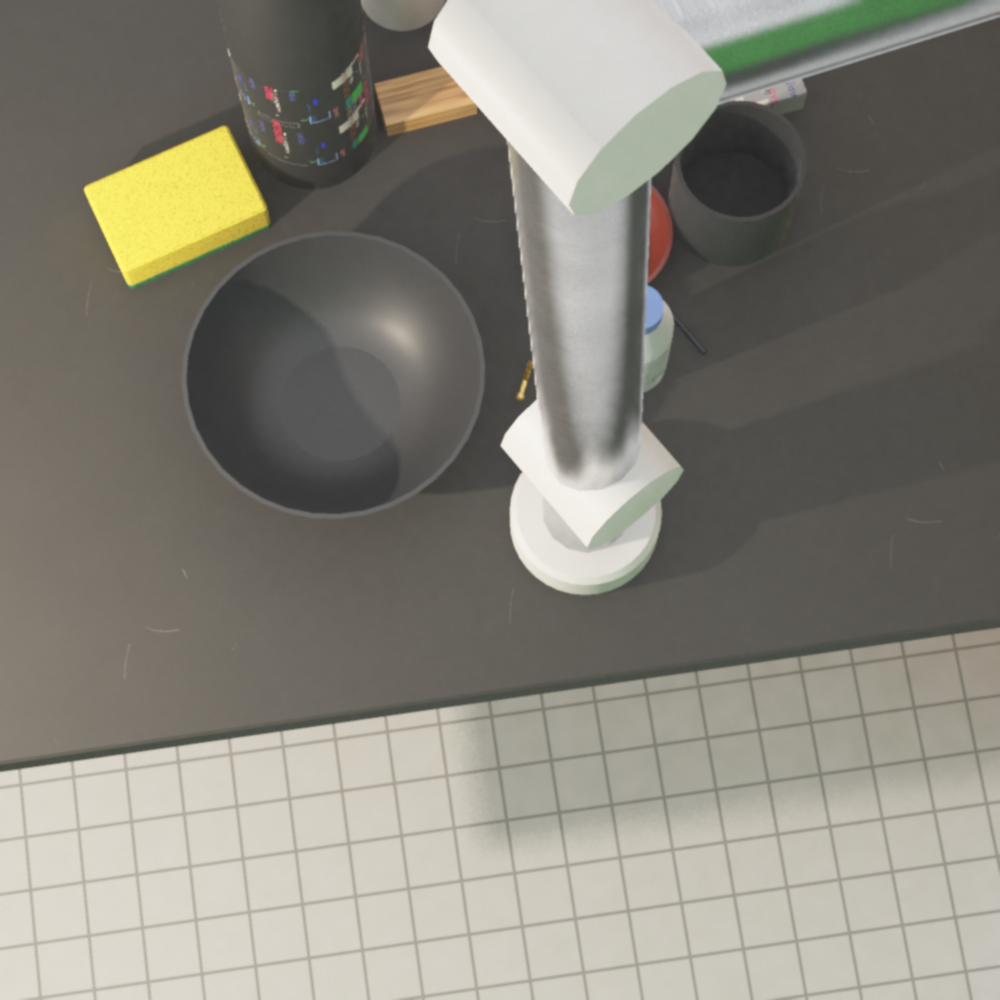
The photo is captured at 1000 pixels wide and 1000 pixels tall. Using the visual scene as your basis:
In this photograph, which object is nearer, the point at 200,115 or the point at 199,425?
the point at 199,425

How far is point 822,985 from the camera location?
2218mm

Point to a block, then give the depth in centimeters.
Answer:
(422, 100), 164.3 centimeters

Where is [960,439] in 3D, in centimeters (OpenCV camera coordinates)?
(30.9, -4.1, 159.4)

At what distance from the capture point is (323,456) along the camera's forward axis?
5.211 feet

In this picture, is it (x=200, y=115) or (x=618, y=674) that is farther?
(x=200, y=115)

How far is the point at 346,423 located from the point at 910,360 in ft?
1.258

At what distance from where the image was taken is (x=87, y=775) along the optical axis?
7.462 feet

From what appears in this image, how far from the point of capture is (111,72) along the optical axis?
5.476 feet

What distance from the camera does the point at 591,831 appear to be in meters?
2.258

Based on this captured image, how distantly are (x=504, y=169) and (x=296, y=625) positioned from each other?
0.351m

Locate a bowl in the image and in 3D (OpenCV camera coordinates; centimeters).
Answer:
[333,374], at (-11.2, -8.5, 160.4)

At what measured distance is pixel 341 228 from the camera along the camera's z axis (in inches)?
64.43

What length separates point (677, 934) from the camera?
2.232m

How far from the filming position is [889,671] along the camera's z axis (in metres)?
2.299

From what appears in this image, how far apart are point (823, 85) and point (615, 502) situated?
1.414ft

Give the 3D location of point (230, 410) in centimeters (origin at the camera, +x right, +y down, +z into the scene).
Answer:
(-17.9, -5.9, 157.6)

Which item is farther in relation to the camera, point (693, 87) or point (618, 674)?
point (618, 674)

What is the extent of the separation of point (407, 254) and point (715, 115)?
0.742 ft
